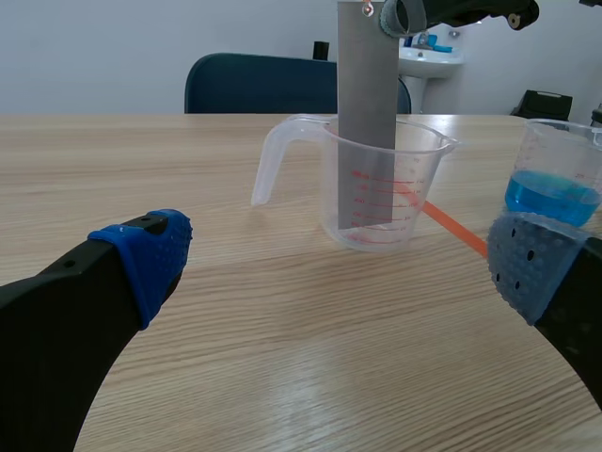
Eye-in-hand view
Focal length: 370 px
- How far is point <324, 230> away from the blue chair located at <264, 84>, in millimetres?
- About 476 millimetres, straight-line.
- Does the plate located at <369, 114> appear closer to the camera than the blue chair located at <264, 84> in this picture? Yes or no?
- yes
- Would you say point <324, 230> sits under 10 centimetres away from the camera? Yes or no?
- no
